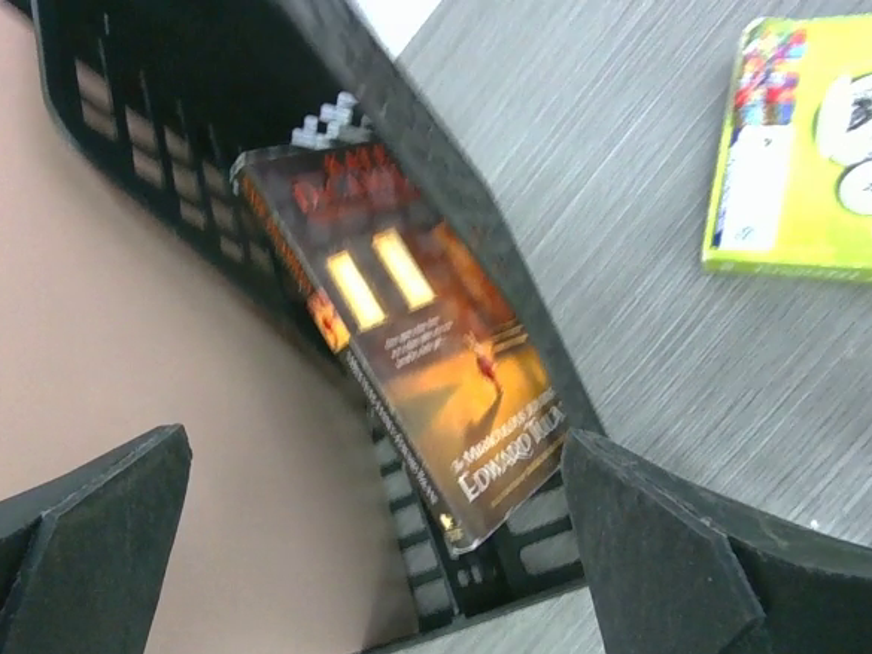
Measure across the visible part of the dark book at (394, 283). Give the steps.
Physical span: about 19.6 cm
Endpoints: (315, 150), (523, 499)
Span in pixels = sqrt((523 - 315)^2 + (499 - 150)^2) = 406 px
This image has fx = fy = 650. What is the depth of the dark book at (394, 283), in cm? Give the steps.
Depth = focal length * physical span / span in pixels = 650 * 19.6 / 406 = 31.4 cm
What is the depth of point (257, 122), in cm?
31.2
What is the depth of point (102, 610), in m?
0.10
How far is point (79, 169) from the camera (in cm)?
22.6
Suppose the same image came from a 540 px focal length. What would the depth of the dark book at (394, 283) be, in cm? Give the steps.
Depth = focal length * physical span / span in pixels = 540 * 19.6 / 406 = 26.1 cm
